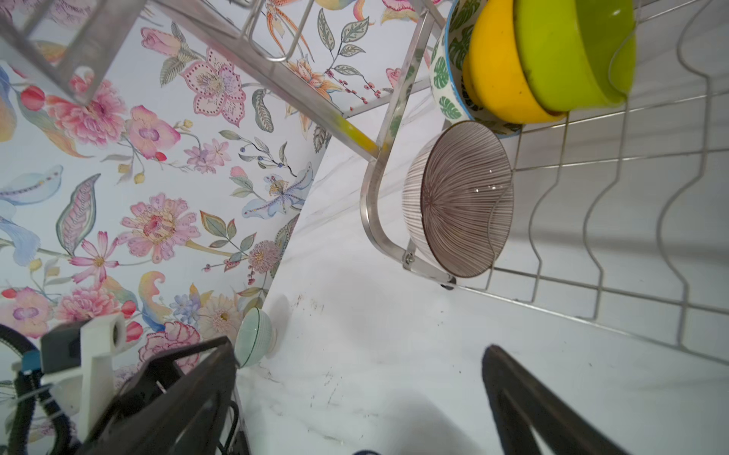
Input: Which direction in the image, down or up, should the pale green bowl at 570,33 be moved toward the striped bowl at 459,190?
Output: down
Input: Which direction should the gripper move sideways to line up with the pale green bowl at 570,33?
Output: right
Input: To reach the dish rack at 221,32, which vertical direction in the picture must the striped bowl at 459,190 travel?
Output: up
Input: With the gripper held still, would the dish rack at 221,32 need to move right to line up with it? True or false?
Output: true
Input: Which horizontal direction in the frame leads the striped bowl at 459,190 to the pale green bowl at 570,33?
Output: right
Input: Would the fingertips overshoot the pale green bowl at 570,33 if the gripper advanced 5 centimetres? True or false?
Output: false
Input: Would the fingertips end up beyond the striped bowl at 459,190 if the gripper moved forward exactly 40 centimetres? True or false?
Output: true
